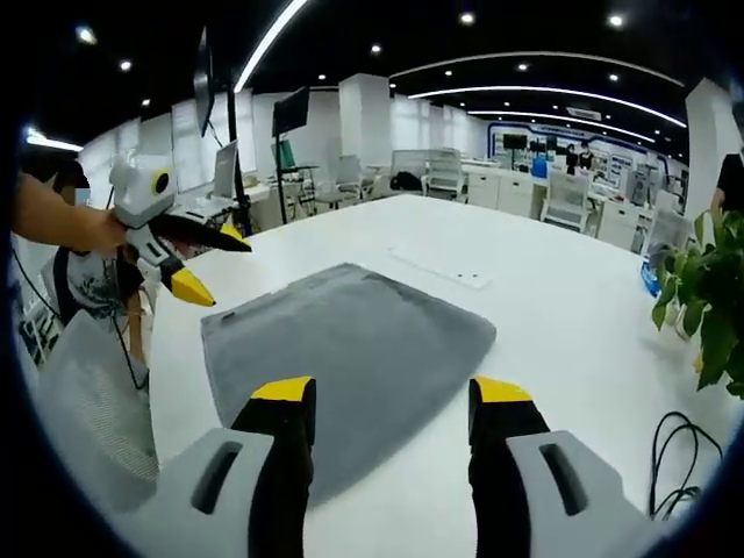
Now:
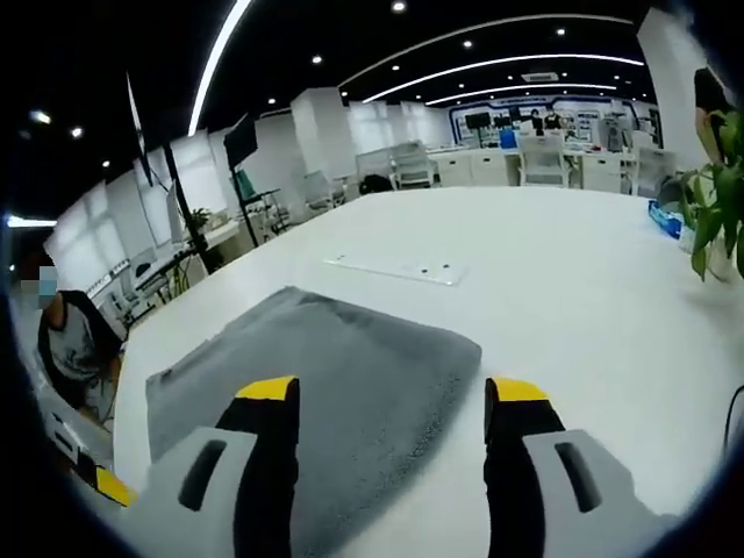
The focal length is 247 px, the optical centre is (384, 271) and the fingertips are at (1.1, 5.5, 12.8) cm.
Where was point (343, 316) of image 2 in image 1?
[403, 295]
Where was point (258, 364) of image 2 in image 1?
[327, 322]
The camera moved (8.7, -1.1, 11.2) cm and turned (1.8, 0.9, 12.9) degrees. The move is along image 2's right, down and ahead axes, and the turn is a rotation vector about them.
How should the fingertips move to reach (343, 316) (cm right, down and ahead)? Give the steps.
In image 1: (403, 295)
Lens distortion: small
With the camera's turn undone = (403, 295) rotated by (-1.8, -0.9, -12.9) degrees = (405, 298)
Parallax in x = 405 − 343 = 62 px
Pixels from centre = 405 − 384 = 21 px
Depth = (focal length × move right − pixels from centre × move ahead) ÷ parallax = (247 × 8.7 − 21 × 11.2) ÷ 62 = (2148.9 − 235.2) ÷ 62 = 1913.7 ÷ 62 = 30.9 cm
Right of the camera ≈ -5.3 cm
Down from the camera ≈ 5.8 cm
Offset = (right, down, depth) − fingertips = (-5.3, 5.8, 30.9) − (1.1, 5.5, 12.8) = (-6.4, 0.3, 18.1) cm
If I closed now, would that point be between the fingertips? no
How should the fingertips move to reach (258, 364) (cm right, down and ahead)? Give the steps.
In image 1: (327, 322)
Lens distortion: too large to triangulate
Estimated depth ≈ 25.8 cm
Right of the camera ≈ -15.4 cm
Down from the camera ≈ 11.4 cm
Offset = (right, down, depth) − fingertips = (-15.4, 11.4, 25.8) − (1.1, 5.5, 12.8) = (-16.5, 5.9, 13.0) cm
If I closed now, would that point be between the fingertips? no
